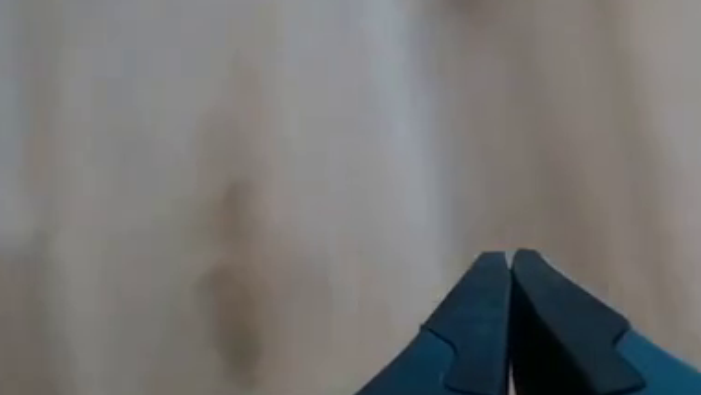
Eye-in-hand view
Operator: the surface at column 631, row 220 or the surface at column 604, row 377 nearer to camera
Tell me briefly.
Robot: The surface at column 604, row 377, I think.
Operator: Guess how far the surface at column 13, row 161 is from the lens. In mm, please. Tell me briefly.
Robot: Approximately 160 millimetres.
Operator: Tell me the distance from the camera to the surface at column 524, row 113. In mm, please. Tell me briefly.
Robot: It's about 140 millimetres away.
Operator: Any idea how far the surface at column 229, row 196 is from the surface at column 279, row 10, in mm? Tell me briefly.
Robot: Around 48 millimetres.
